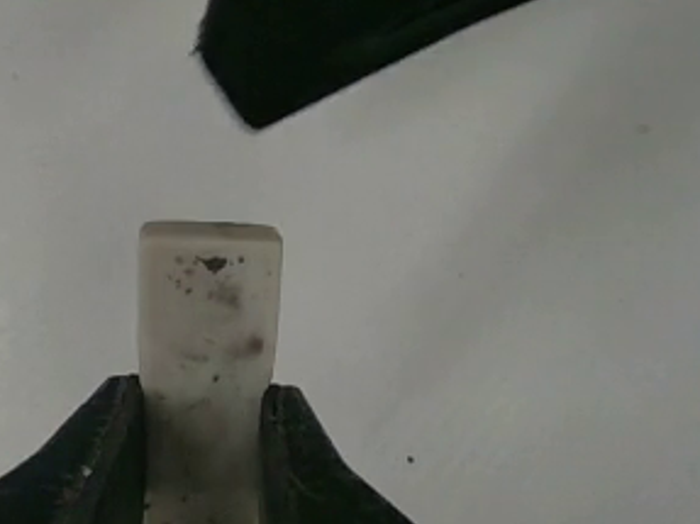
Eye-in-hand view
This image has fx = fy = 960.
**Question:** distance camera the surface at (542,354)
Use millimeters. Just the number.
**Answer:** 293

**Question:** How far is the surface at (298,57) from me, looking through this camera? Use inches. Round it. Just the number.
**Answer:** 4

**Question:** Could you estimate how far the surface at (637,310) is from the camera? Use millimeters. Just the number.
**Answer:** 302

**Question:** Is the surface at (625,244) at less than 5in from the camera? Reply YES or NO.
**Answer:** NO

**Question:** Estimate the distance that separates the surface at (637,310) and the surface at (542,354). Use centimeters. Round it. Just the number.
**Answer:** 3

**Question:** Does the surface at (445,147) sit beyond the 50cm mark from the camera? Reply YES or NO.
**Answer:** NO

